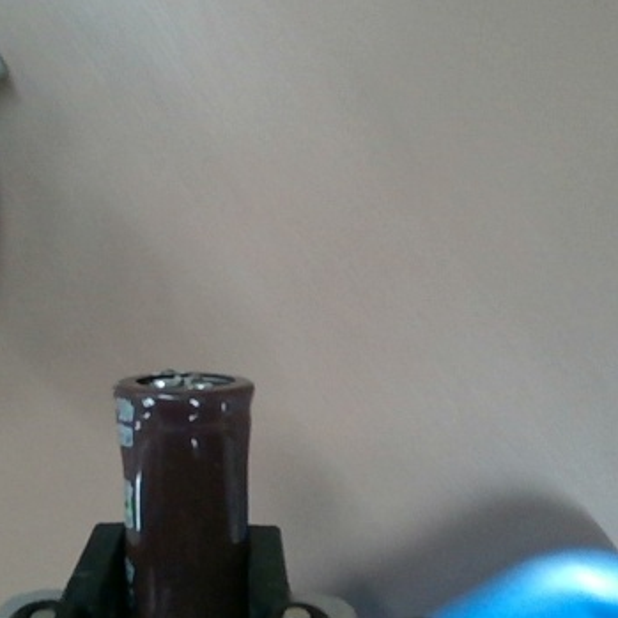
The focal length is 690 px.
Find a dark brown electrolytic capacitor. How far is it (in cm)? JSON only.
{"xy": [183, 517], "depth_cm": 13.5}
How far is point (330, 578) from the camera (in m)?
0.246
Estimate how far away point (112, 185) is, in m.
0.244
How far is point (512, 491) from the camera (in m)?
0.237
